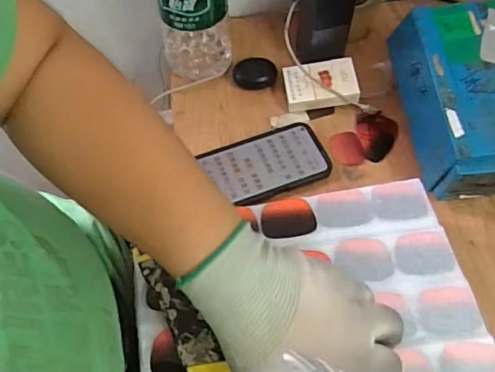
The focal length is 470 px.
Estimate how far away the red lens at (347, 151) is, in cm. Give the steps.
Endpoints: (328, 148), (362, 148)
Actual size ≈ 4.1 cm
Size in pixels = 362 - 328 = 34 px
Depth = focal length · actual size / size in pixels = 470 · 4.1 / 34 = 56.7 cm
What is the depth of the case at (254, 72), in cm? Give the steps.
Endpoints: (231, 74), (277, 74)
Actual size ≈ 6.2 cm
Size in pixels = 277 - 231 = 46 px
Depth = focal length · actual size / size in pixels = 470 · 6.2 / 46 = 63.3 cm
